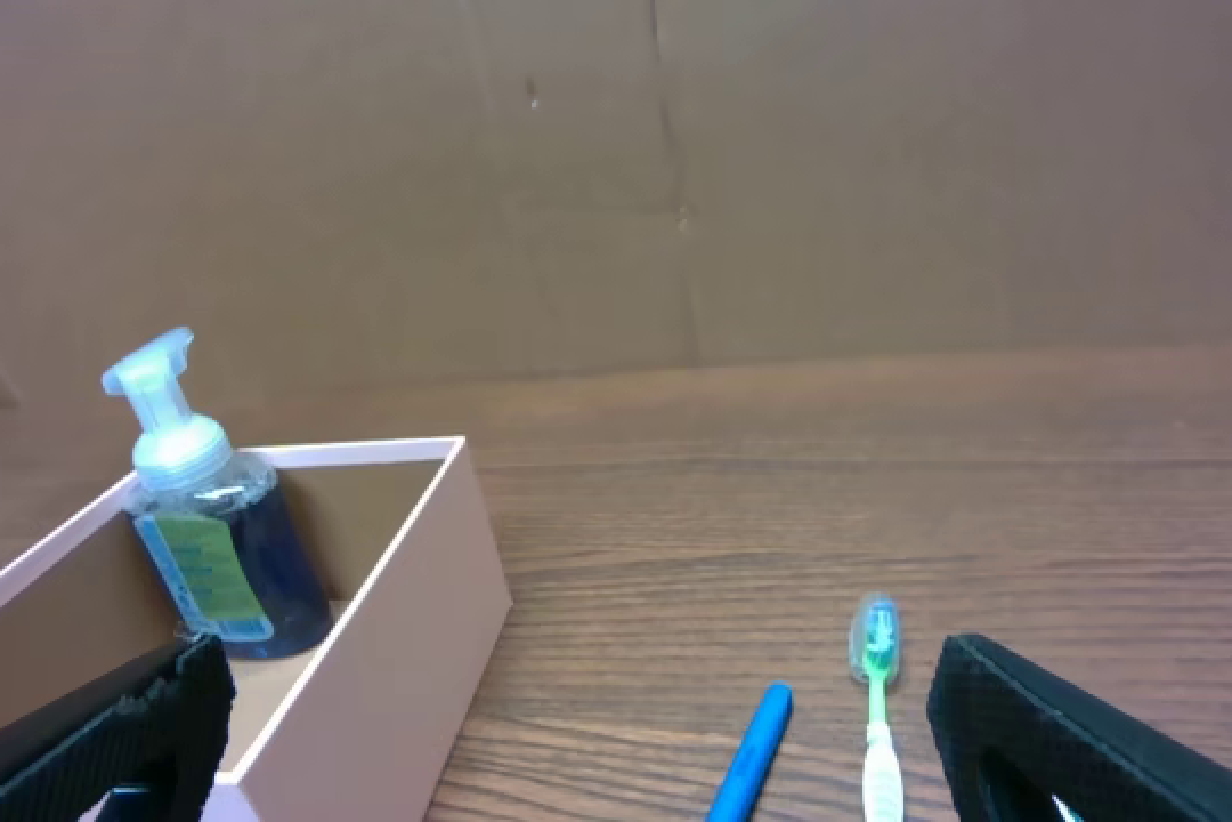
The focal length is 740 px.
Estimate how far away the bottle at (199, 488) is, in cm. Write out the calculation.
Physical size ~ 16.9 cm
Opposite edges: (130, 357), (286, 654)
Size in the image = sqrt((286 - 130)**2 + (654 - 357)**2) = 335 px
Depth = focal length * physical size / size in the image = 740 * 16.9 / 335 = 37.3 cm
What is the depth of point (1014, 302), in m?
0.544
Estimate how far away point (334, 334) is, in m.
0.711
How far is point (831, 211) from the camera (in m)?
0.549
